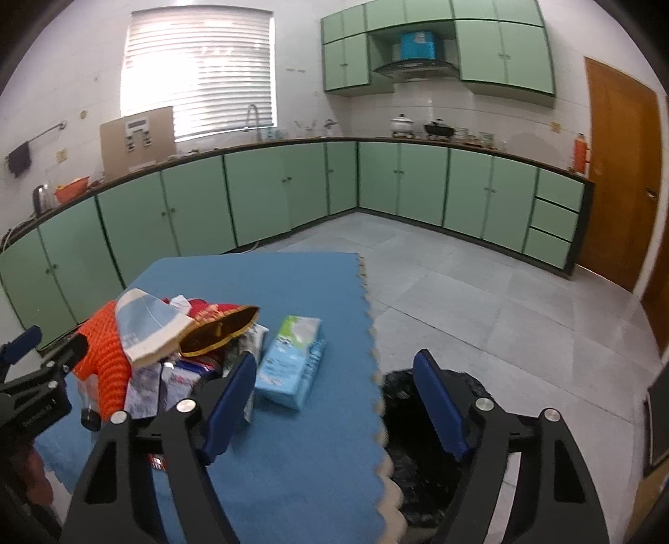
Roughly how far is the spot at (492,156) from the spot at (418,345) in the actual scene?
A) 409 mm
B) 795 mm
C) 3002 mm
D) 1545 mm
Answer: D
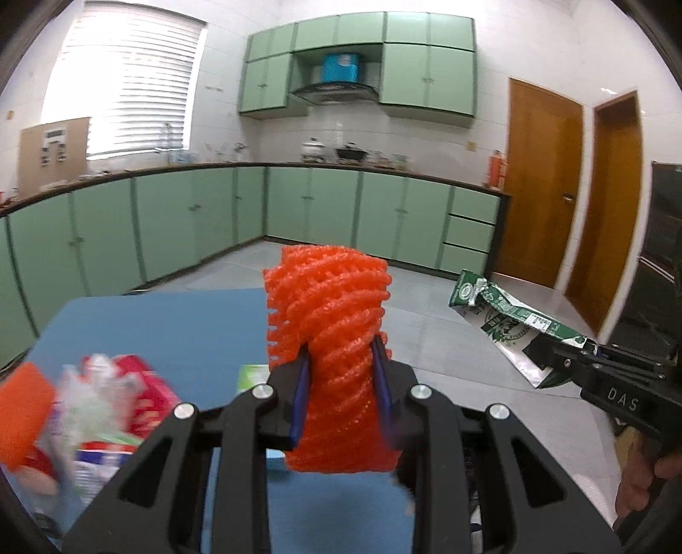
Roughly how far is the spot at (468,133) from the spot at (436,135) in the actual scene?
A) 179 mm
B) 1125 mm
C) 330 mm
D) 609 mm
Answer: C
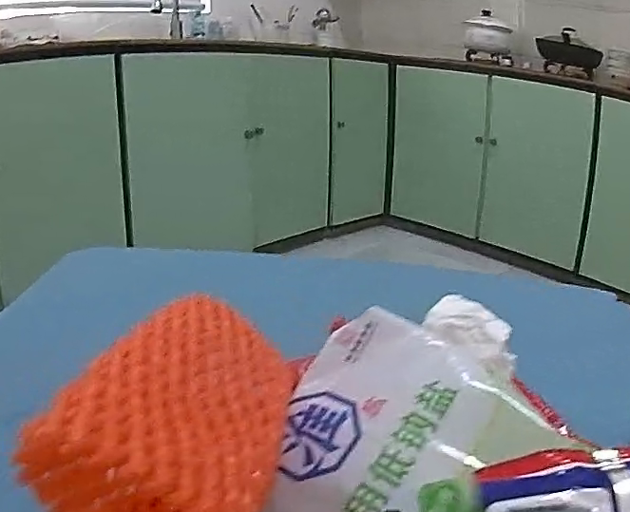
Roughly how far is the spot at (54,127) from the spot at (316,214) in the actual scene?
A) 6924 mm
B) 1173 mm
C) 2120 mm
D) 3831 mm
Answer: B
